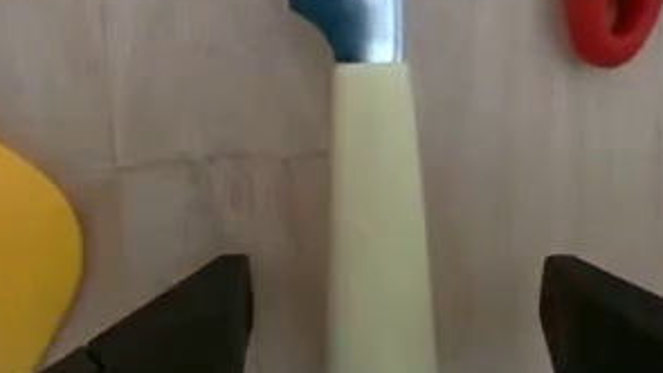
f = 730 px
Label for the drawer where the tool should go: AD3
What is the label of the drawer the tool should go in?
AD3
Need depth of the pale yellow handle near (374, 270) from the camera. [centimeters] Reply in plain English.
9.7 cm from the camera.
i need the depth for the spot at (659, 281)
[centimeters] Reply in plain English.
About 12.0 cm.
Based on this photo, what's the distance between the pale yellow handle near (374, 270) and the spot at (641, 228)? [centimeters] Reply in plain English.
About 4.9 cm apart.
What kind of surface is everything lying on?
A light wood-look surface
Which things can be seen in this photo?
A metal tool with a pale yellow handle, part of a rounded yellow object, part of a red loop and two black gripper fingers.
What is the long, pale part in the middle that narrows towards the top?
The handle of a tool
